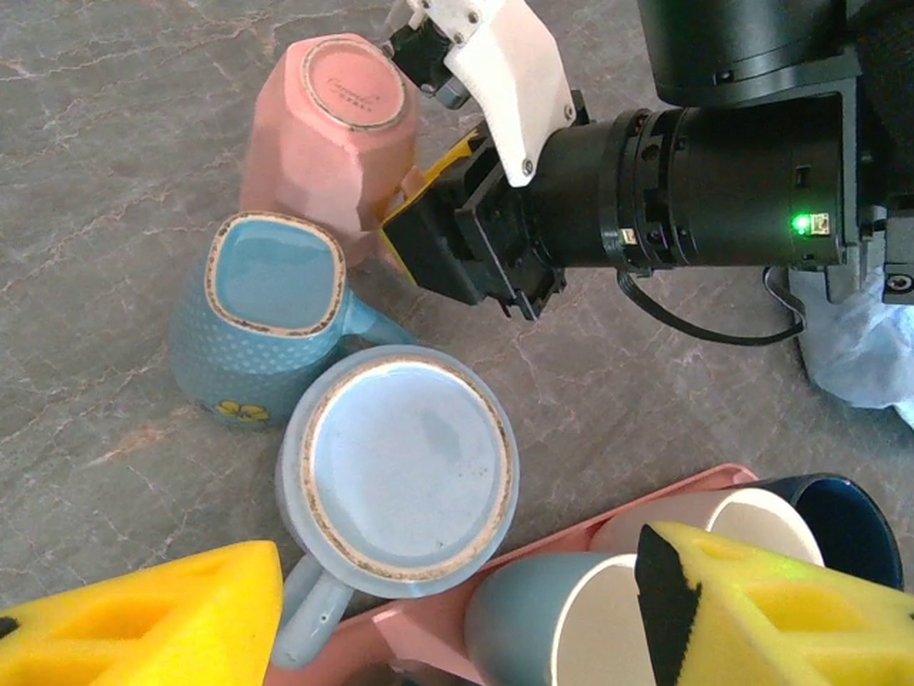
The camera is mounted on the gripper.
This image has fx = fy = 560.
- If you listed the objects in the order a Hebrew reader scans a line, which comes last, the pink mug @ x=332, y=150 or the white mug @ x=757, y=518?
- the pink mug
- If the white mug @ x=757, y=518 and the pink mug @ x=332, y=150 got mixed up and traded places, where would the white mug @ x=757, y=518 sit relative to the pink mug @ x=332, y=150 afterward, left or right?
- left
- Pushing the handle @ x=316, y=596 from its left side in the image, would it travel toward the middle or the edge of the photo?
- the middle
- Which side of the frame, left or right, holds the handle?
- left
